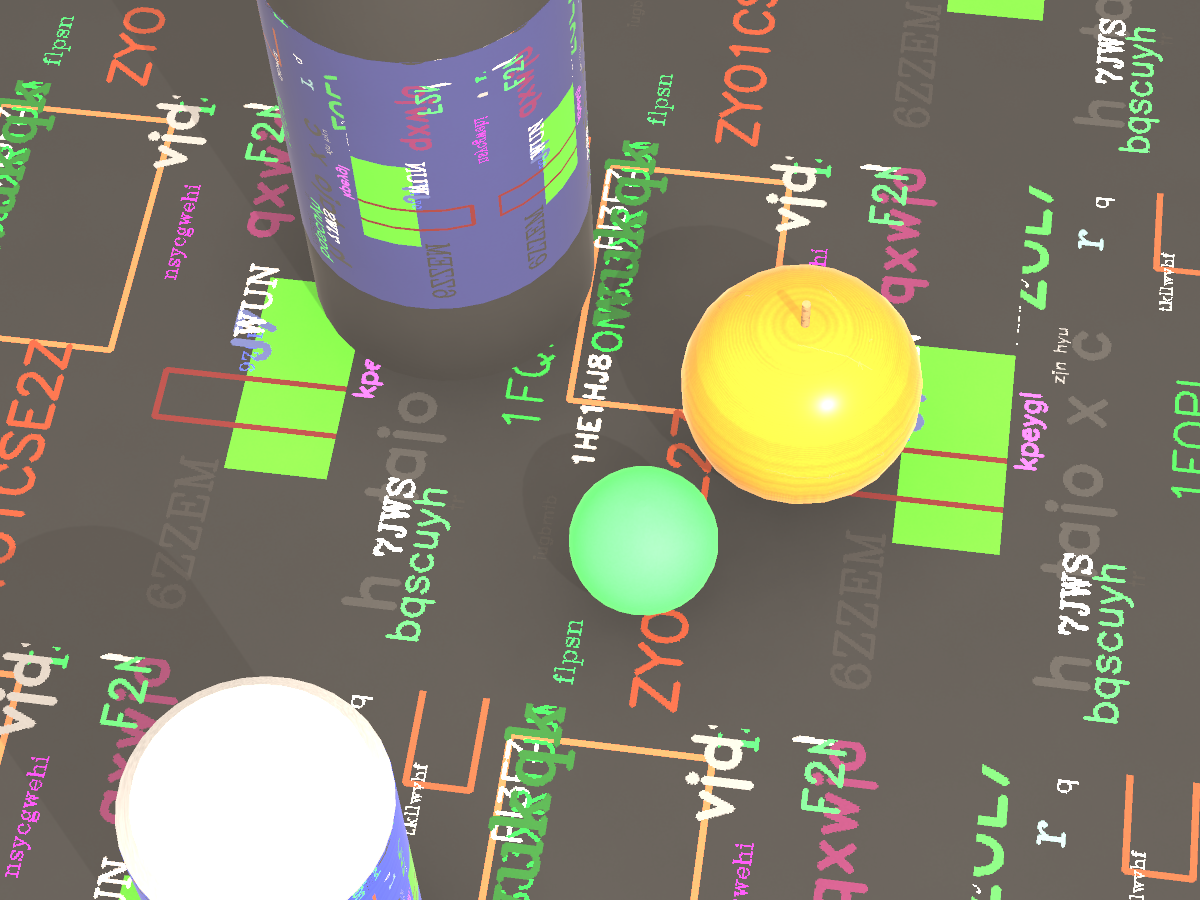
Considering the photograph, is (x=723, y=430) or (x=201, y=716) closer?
(x=201, y=716)

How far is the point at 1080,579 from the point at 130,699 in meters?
0.277

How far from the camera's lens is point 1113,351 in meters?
0.849

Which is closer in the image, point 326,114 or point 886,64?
point 326,114

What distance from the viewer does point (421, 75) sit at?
0.721m

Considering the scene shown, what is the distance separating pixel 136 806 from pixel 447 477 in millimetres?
208

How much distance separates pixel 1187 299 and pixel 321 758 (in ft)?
1.120

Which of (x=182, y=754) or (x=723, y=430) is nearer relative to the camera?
(x=182, y=754)

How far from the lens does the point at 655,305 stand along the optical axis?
86.2 cm

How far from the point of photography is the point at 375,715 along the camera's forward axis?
794 millimetres

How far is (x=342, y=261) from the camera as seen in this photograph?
0.813 meters

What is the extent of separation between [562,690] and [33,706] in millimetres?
152

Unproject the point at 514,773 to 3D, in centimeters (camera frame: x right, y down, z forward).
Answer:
(-2.4, 9.1, 78.4)

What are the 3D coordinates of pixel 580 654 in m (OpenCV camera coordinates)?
(-0.006, 0.059, 0.802)

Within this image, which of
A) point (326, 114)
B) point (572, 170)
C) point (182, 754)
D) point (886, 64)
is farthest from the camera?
point (886, 64)

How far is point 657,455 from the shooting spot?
0.835 metres

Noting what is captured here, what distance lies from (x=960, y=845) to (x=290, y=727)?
210 millimetres

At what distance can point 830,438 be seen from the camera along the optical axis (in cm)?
77.8

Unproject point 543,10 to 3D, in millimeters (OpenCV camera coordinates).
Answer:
(-15, -115, 726)

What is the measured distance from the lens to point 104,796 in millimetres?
783

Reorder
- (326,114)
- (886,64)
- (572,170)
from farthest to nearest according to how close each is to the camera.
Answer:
1. (886,64)
2. (572,170)
3. (326,114)

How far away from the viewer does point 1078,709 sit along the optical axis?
78.9cm

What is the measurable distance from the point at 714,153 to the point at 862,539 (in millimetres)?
147
